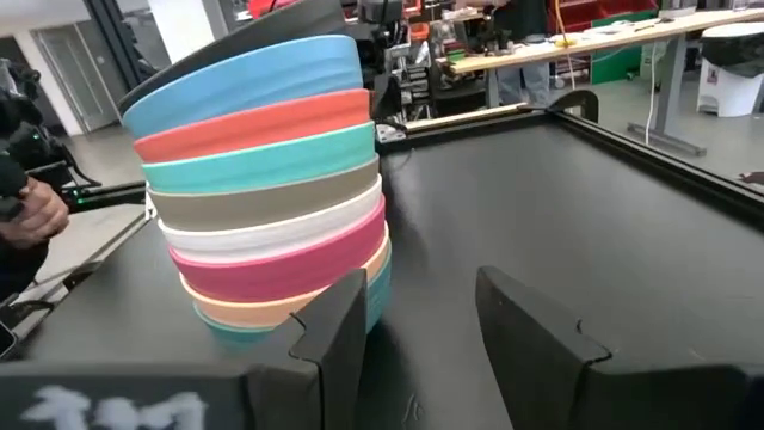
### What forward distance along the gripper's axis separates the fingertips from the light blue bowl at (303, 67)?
10.2 cm

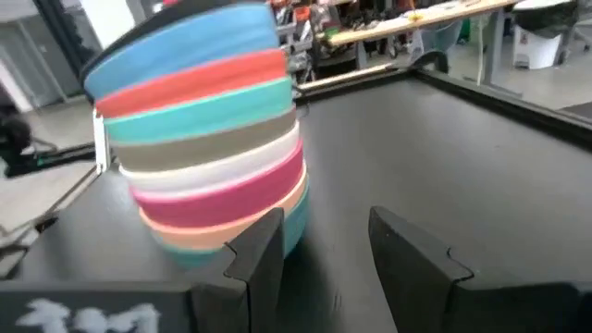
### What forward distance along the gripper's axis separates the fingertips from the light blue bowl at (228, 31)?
9.2 cm

